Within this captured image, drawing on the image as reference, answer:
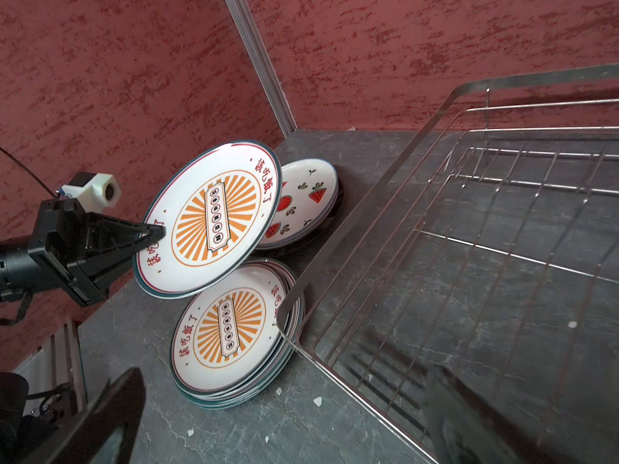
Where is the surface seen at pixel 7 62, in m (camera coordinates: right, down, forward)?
(-0.524, -0.275, 0.434)

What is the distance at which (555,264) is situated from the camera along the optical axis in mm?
320

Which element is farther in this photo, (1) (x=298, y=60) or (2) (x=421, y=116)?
(1) (x=298, y=60)

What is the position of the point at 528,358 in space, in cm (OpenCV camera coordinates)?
(18.7, 10.2, 27.2)

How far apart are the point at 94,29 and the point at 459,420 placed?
74.9 centimetres

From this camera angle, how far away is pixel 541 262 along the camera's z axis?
325 millimetres

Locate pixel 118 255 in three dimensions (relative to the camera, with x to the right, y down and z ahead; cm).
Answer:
(-19.4, 2.2, 27.2)

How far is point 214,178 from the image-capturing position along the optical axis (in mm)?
322

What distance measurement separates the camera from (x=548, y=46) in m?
0.409

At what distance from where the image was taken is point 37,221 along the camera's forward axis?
0.237 metres

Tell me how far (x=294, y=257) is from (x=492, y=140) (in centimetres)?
36.0

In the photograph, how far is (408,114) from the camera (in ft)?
2.004

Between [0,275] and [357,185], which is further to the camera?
[357,185]

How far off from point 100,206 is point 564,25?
2.015 ft

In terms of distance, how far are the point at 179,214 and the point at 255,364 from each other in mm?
182

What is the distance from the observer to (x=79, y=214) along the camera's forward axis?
0.268 metres

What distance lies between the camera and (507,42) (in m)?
0.431

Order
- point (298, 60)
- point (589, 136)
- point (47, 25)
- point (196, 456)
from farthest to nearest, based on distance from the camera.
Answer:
point (298, 60), point (47, 25), point (589, 136), point (196, 456)

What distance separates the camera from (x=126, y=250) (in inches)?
10.88

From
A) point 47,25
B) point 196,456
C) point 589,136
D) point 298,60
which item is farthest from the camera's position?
point 298,60

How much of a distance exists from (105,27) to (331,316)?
2.159 ft

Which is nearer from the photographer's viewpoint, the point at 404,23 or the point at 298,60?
the point at 404,23

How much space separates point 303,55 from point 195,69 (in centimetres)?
26.2
